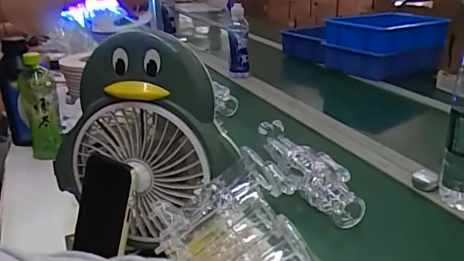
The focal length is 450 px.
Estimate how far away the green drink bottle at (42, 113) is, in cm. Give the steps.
Endpoints: (31, 52), (49, 159)
True size: about 21.4 cm
Size in the image = sqrt((49 - 31)^2 + (159 - 52)^2) = 109 px
Depth = focal length * true size / size in the image = 450 * 21.4 / 109 = 88.3 cm
